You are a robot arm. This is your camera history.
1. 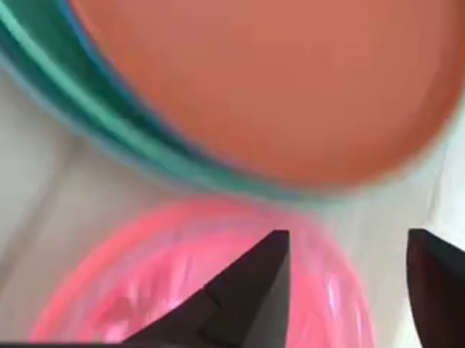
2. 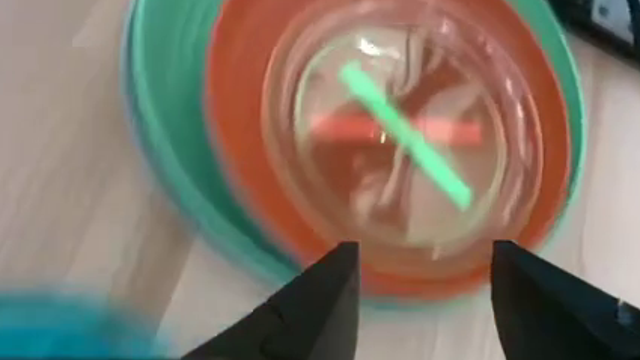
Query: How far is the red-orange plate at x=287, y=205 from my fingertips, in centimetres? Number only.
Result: 11
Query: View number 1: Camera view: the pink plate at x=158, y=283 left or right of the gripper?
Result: left
